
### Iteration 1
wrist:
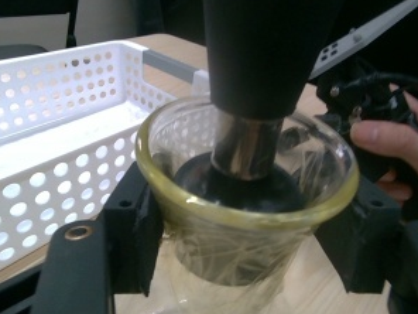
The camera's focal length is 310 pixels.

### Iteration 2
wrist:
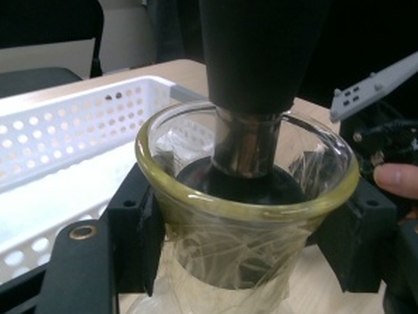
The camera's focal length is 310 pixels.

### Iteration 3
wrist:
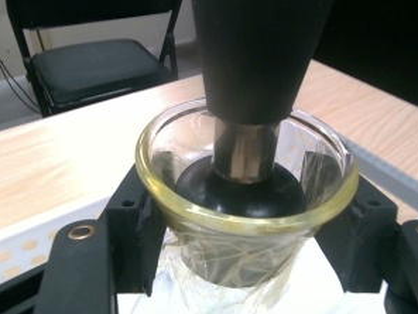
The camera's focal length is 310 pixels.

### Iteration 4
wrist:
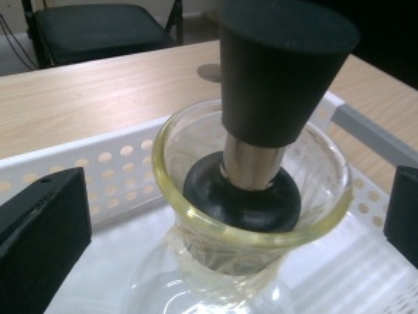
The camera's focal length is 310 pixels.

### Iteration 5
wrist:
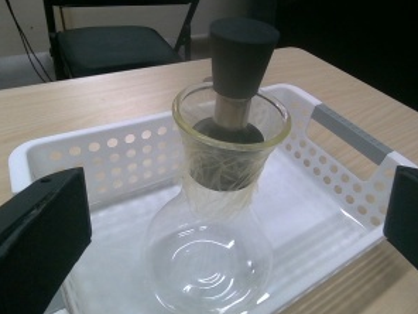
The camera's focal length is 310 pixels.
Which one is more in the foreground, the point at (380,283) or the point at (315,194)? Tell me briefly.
The point at (380,283) sits closer.

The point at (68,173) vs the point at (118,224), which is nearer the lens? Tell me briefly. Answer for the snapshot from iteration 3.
Should be the point at (118,224).

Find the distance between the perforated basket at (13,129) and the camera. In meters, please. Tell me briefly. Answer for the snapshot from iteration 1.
Roughly 0.304 m.

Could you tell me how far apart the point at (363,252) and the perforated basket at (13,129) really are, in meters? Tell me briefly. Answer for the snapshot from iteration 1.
Estimated: 0.332 m.

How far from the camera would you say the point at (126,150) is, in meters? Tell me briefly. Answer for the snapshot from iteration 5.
About 0.251 m.

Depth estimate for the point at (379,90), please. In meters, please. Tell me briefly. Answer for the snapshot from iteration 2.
The camera is 0.206 m from the point at (379,90).

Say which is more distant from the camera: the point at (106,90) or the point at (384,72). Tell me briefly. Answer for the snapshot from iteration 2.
My answer is the point at (106,90).

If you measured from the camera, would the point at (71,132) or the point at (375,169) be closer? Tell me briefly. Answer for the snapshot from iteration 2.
The point at (375,169) is the nearer one.

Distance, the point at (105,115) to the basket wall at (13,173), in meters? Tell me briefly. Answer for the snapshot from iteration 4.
Close to 0.165 m.

